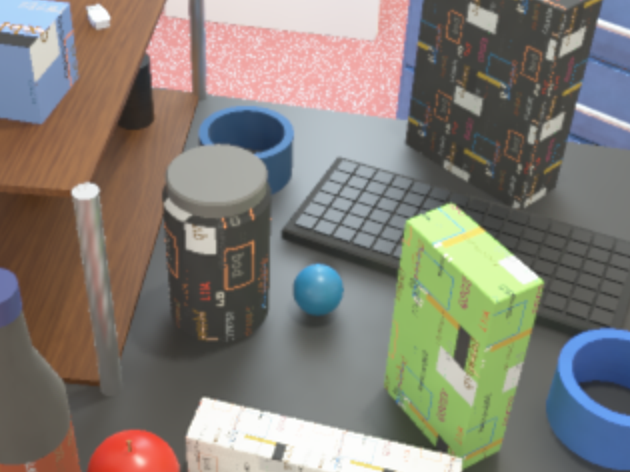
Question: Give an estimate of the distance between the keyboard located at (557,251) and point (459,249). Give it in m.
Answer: 0.268 metres.

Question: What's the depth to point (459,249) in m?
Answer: 0.645 metres.

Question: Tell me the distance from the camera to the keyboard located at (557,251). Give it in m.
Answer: 0.885 metres.

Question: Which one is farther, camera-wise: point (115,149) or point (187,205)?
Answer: Point (115,149).

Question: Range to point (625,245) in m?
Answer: 0.895 metres.

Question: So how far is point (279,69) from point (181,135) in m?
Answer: 1.432 metres.

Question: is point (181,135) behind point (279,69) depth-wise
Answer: No.

